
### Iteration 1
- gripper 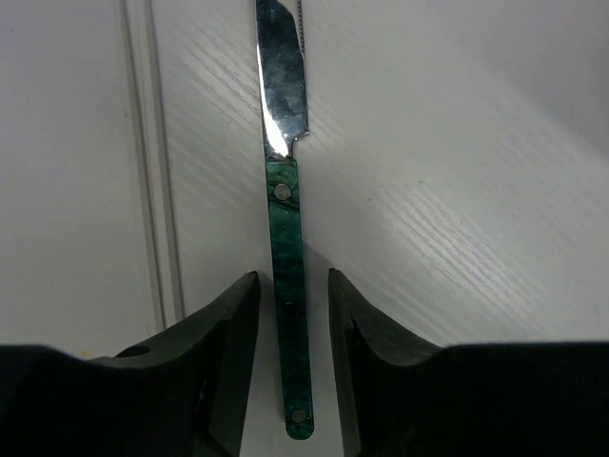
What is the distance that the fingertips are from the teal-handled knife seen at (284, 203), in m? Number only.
0.03


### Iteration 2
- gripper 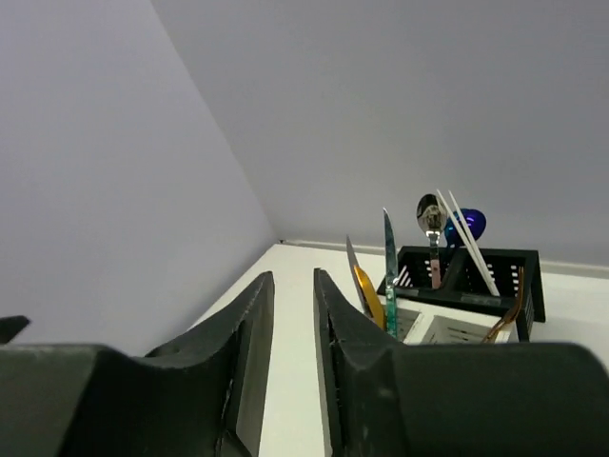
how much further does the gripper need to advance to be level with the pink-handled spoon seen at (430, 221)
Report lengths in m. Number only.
0.26

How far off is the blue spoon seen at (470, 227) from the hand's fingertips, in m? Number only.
0.42

